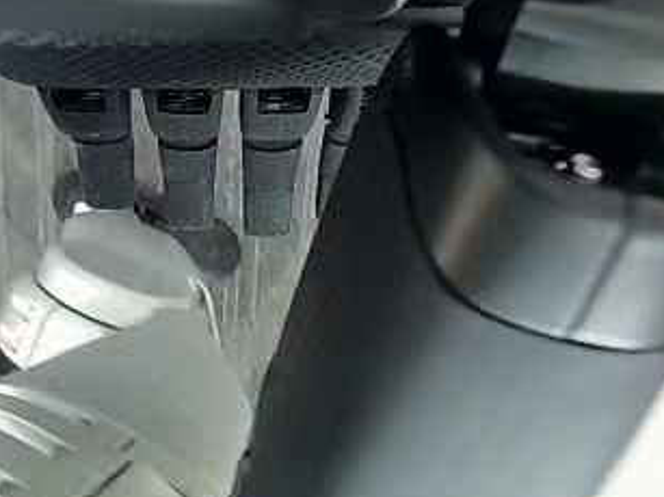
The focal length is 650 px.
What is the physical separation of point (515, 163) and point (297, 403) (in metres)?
0.034

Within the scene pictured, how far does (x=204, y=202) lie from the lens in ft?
0.651

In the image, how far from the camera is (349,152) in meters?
0.064

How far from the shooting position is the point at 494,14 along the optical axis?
0.181 feet

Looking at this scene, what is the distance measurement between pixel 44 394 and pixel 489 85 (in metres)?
0.146

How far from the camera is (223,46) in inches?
3.44

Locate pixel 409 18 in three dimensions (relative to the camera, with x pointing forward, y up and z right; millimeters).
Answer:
(66, 23, 8)

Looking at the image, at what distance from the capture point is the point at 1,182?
1.825 feet

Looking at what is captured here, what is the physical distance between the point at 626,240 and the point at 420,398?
0.069ft

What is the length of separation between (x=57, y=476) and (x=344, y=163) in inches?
4.26

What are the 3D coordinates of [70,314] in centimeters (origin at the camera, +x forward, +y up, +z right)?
(26.1, -2.8, -10.8)

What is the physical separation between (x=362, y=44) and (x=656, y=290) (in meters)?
0.052

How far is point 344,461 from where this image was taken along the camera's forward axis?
6.6cm

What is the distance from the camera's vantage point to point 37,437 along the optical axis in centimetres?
14.4

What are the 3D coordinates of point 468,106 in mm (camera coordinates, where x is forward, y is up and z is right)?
(54, 11, 11)

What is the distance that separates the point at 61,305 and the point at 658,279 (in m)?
0.249

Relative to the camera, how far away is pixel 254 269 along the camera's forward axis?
0.672 meters

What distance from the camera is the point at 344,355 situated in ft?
0.205
